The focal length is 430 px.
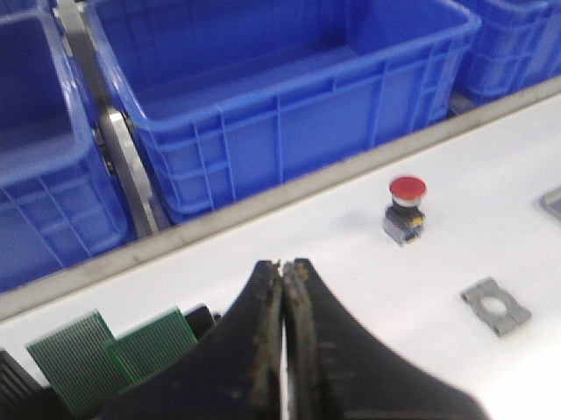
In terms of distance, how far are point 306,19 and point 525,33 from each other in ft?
1.147

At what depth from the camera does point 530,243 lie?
481 mm

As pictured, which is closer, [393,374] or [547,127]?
[393,374]

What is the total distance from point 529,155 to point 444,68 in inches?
6.93

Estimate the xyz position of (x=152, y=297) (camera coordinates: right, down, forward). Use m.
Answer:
(-0.143, 0.119, 0.477)

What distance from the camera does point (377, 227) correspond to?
52.2 cm

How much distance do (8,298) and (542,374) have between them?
52.4 cm

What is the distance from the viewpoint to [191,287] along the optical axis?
1.582 feet

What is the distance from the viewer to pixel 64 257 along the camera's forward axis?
1.539 ft

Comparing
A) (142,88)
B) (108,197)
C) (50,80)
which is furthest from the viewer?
(142,88)

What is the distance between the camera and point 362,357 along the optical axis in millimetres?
71

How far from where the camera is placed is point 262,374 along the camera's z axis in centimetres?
6.9

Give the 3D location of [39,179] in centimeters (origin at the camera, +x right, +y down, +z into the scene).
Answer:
(-21.3, -1.0, 38.2)

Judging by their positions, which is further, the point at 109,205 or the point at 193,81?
the point at 193,81

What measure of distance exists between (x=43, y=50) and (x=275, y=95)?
0.369m

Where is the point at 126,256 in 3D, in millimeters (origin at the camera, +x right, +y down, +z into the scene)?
(-179, 77, 501)

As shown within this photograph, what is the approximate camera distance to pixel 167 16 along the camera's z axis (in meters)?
0.652

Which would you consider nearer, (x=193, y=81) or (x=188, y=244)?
(x=188, y=244)

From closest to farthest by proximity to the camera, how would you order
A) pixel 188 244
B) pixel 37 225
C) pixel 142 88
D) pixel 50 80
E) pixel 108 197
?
pixel 37 225 → pixel 108 197 → pixel 188 244 → pixel 50 80 → pixel 142 88

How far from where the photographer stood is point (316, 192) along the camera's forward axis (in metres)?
0.580

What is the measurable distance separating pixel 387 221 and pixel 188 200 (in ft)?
0.765

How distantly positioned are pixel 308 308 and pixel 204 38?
67.9 centimetres

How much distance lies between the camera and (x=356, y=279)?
468mm
